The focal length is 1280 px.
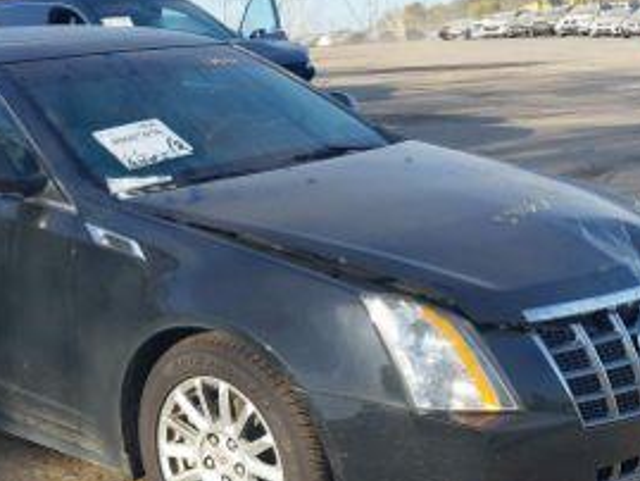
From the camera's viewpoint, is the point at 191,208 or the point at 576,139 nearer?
the point at 191,208

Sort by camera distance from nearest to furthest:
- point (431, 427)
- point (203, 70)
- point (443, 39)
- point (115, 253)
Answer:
1. point (431, 427)
2. point (115, 253)
3. point (203, 70)
4. point (443, 39)

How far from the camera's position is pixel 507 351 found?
11.6 ft

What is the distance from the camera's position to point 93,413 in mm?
4171

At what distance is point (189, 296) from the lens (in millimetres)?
3829

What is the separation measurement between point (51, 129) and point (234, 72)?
1.07 m

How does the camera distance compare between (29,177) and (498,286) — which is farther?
(29,177)

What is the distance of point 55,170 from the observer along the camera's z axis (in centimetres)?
434

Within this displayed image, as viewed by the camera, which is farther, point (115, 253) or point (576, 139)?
point (576, 139)

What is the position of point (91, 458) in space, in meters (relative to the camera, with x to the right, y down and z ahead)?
(-0.77, 0.74, 4.27)

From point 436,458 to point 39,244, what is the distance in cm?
163

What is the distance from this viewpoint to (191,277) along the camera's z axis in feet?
12.6

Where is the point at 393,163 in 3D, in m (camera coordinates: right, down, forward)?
(0.27, -0.29, 4.81)

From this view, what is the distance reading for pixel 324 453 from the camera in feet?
11.8

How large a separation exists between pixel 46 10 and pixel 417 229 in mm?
9826

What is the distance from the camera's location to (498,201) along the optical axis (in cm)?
430

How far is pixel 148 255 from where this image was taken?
3984 millimetres

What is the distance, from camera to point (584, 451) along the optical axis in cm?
357

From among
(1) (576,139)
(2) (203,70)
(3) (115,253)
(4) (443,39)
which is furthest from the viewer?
(4) (443,39)

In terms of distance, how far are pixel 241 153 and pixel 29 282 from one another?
93 cm

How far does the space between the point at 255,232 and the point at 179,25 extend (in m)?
9.75

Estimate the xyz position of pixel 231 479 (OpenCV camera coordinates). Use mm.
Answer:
(-265, 718, 3816)

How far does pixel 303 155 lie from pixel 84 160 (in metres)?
0.88
